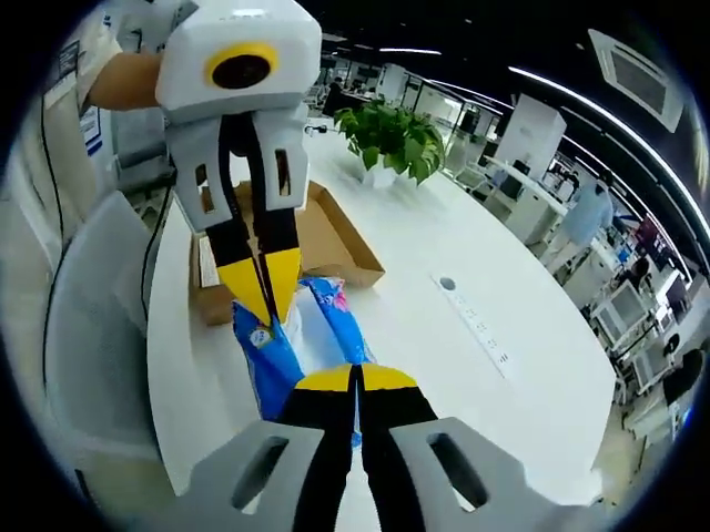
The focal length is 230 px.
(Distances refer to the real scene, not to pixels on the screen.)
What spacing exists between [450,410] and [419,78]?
711.0cm

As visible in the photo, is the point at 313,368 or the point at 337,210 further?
the point at 337,210

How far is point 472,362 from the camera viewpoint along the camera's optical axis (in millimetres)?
360

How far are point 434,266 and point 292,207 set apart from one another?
0.465 meters

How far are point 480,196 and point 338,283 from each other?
347.7cm

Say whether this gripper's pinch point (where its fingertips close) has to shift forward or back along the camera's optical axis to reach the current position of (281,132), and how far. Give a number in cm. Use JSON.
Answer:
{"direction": "back", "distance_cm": 1.9}

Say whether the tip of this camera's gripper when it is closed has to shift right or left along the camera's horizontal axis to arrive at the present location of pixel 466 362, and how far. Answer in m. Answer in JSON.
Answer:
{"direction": "right", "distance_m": 0.186}

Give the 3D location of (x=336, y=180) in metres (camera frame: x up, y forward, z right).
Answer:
(0.272, 0.746, -0.065)

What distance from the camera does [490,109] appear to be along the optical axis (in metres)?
4.325

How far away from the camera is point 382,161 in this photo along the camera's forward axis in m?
0.669

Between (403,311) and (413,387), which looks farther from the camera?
(403,311)

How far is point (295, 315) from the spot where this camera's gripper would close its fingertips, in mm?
56

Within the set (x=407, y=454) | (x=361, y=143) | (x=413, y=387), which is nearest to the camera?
(x=407, y=454)

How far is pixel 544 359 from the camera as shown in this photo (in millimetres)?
387

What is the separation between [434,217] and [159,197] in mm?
2250

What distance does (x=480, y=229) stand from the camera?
752 mm

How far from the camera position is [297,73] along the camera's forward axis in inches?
2.99

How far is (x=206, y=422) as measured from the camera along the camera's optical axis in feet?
0.654

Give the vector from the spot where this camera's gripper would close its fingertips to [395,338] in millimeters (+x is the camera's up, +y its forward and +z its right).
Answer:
(-72, 243, 54)

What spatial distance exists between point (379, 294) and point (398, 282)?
2.26 inches

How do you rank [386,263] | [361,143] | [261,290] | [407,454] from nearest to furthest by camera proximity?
[407,454] < [261,290] < [386,263] < [361,143]

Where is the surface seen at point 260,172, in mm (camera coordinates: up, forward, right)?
(48, 112, -52)

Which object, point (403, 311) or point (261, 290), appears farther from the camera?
point (403, 311)

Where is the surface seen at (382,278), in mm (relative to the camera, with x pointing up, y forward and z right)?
(-34, 464, 52)

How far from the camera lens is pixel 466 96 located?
4621 mm

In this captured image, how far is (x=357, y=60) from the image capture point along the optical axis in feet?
15.545

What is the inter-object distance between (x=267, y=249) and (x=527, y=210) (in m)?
3.165
